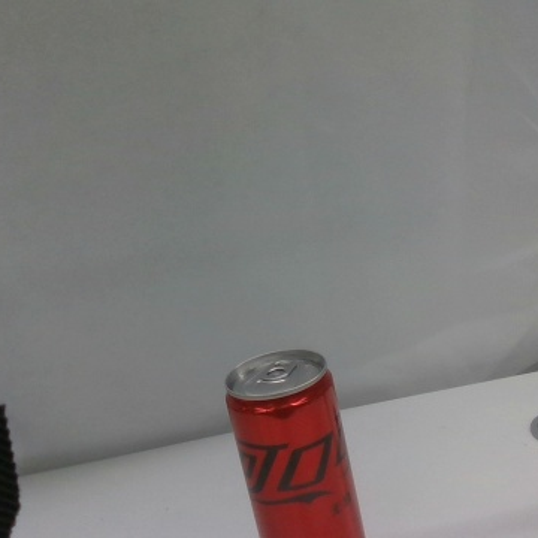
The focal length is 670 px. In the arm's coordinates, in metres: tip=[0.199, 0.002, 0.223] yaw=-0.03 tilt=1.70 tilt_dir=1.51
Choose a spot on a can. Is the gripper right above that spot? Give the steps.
Can: pixel (293, 447)
Spot straight below the gripper: below the picture
Error right in the picture ≈ -0.013 m
Error up in the picture ≈ 0.172 m
Picture right, in the arm's axes = (cos(yaw), sin(yaw)) = (cos(-0.03), sin(-0.03)) = (1.000, -0.030)
Picture up, in the arm's axes = (-sin(yaw), cos(yaw)) = (0.030, 1.000)
Move = error right × picture right + error up × picture up = -0.013 × (1.000, -0.030) + 0.172 × (0.030, 1.000) = (-0.008, 0.172) m
New position = tip + move = (0.199, 0.002) + (-0.008, 0.172) = (0.191, 0.174) m
Distance to move = √((-0.008)² + 0.172²) = 0.172 m
Lined up (within 0.02 m)? 0.172 ≥ 0.02, so no
